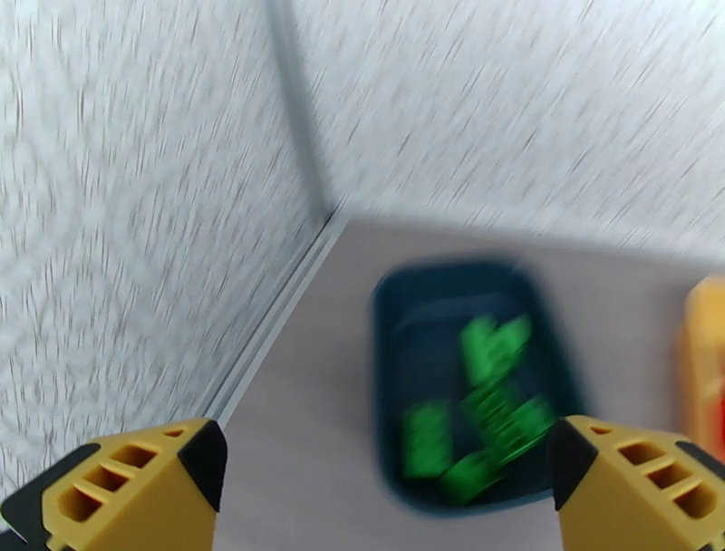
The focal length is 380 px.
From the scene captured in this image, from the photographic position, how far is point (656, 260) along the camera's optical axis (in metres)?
0.411

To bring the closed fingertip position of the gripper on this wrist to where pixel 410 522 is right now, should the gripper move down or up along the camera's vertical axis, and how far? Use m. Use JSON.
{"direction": "down", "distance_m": 0.154}

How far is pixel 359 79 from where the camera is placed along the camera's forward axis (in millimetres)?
479

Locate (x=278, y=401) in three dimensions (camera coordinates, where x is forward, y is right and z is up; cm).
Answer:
(35.1, -9.5, -13.1)

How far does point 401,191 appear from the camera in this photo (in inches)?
22.50

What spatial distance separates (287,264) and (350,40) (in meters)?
0.341

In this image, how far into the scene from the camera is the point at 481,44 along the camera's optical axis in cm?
38.9

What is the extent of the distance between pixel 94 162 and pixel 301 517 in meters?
0.357

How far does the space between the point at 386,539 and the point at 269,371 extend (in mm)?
212

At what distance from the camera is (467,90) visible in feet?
1.426

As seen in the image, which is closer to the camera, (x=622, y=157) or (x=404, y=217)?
(x=622, y=157)

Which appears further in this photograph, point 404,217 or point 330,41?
point 404,217

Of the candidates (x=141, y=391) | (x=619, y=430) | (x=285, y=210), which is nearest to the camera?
(x=619, y=430)

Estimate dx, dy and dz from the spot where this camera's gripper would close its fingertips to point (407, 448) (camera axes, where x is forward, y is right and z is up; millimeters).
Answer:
(189, 24, -95)

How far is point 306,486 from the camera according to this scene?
28.2 cm

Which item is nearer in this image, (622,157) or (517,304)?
(517,304)

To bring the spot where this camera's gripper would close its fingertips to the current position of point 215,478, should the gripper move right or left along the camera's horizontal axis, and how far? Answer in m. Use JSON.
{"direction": "left", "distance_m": 0.046}

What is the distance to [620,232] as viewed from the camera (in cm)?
45.9

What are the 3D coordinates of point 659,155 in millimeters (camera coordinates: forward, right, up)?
(367, 371, 147)

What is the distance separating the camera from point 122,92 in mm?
268

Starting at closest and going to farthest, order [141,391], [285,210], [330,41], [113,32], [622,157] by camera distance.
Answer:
[113,32] → [141,391] → [622,157] → [330,41] → [285,210]

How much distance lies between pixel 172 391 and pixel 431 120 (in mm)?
469

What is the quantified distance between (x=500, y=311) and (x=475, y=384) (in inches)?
4.39

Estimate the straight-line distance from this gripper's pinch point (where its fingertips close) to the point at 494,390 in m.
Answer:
0.228

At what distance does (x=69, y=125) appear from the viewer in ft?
0.731

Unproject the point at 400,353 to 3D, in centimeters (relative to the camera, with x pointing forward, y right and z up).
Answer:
(37.5, 2.6, -8.5)

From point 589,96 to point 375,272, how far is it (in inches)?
13.91
